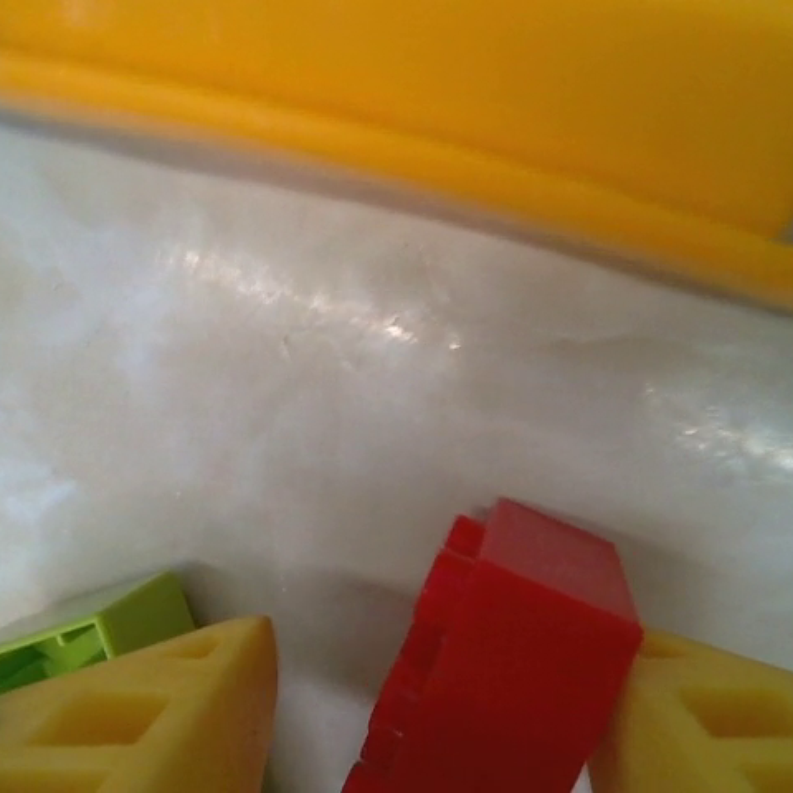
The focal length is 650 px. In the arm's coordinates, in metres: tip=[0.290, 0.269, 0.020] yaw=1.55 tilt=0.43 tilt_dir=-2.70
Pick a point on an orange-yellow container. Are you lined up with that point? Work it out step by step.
Orange-yellow container: pixel (471, 99)
Going straight down, the gripper lands at: (425, 649)
Offset right in the image ≈ 0.010 m
Offset up in the image ≈ 0.065 m
Image right, in the arm's axes = (cos(yaw), sin(yaw)) = (cos(1.55), sin(1.55)) = (0.021, 1.000)
Image up, in the arm's axes = (-sin(yaw), cos(yaw)) = (-1.000, 0.021)
Move = offset right * image right + offset up * image up = 0.010 * (0.021, 1.000) + 0.065 * (-1.000, 0.021) = (-0.065, 0.011) m
Target = tip + move = (0.290, 0.269) + (-0.065, 0.011) = (0.225, 0.280) m
Length of the move = sqrt((-0.065)^2 + 0.011^2) = 0.066 m
Lined up (within 0.02 m)? 0.066 >= 0.02, so no
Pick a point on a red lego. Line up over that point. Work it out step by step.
Red lego: pixel (508, 661)
Going straight down, the gripper lands at: (425, 649)
Offset right in the image ≈ 0.013 m
Offset up in the image ≈ 0.008 m
Image right, in the arm's axes = (cos(yaw), sin(yaw)) = (cos(1.55), sin(1.55)) = (0.021, 1.000)
Image up, in the arm's axes = (-sin(yaw), cos(yaw)) = (-1.000, 0.021)
Move = offset right * image right + offset up * image up = 0.013 * (0.021, 1.000) + 0.008 * (-1.000, 0.021) = (-0.008, 0.013) m
Target = tip + move = (0.290, 0.269) + (-0.008, 0.013) = (0.282, 0.282) m
Length of the move = sqrt((-0.008)^2 + 0.013^2) = 0.015 m
Lined up to begin with (within 0.02 m)? 0.015 < 0.02, so yes
